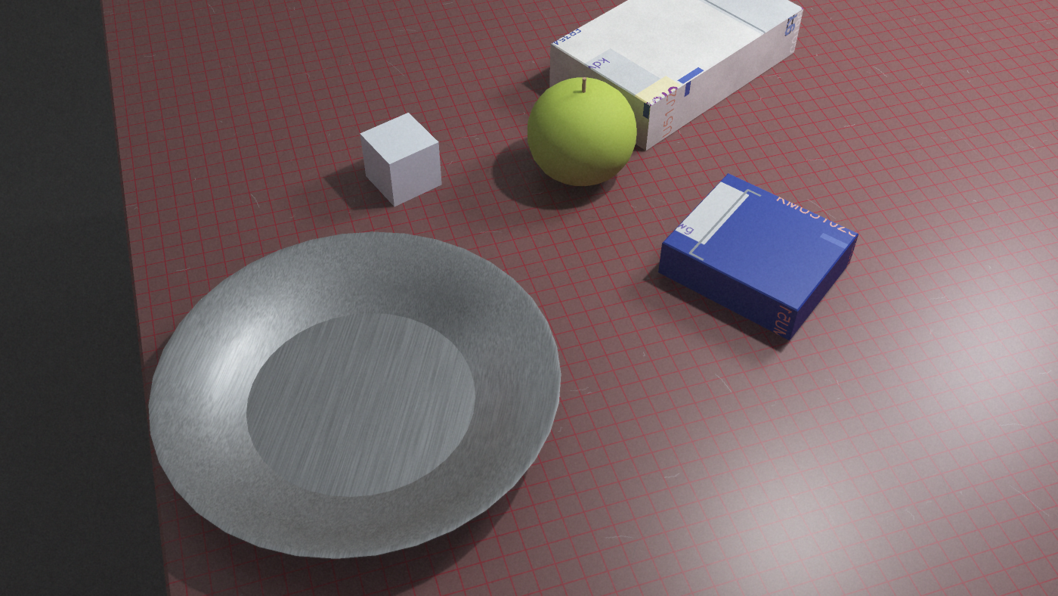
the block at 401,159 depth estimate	70.3 centimetres
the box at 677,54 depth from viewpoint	77.1 centimetres
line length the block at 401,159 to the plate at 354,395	16.4 centimetres
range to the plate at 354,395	62.0 centimetres
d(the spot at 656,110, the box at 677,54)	5.4 centimetres
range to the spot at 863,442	60.5 centimetres
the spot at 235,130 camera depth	77.7 centimetres
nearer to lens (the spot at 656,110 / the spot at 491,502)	the spot at 491,502
